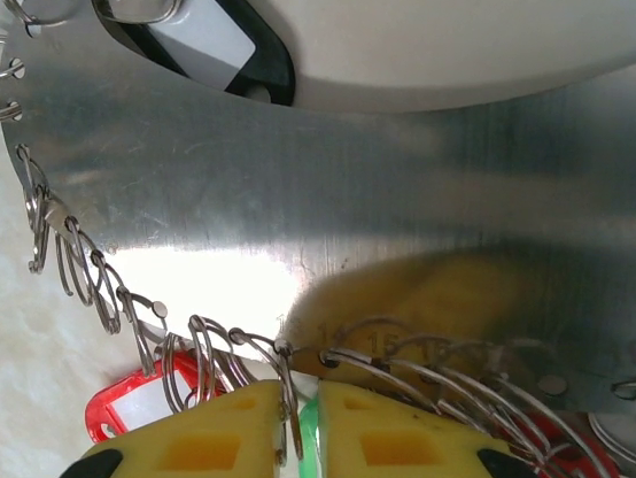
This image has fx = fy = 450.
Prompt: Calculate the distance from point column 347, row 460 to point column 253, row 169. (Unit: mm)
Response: Approximately 54 millimetres.

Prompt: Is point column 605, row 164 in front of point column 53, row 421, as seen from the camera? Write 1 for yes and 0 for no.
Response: 1

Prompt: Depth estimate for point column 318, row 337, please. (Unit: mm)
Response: Approximately 98 millimetres.

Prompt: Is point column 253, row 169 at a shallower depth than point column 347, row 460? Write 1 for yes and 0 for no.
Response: 0

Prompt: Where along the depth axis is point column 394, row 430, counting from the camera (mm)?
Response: Approximately 71 millimetres.

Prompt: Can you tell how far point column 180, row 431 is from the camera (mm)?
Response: Approximately 69 millimetres.

